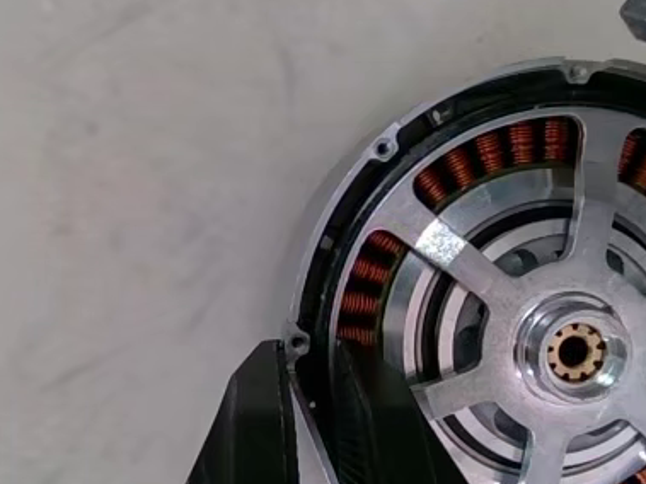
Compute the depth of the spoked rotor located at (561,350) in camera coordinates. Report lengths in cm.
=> 10.9
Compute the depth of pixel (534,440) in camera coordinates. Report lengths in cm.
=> 10.9
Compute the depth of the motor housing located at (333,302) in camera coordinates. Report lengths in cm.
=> 10.6
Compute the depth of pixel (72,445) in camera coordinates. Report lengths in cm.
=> 12.5
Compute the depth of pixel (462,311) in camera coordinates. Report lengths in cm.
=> 11.0
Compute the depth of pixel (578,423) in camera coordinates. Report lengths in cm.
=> 11.0
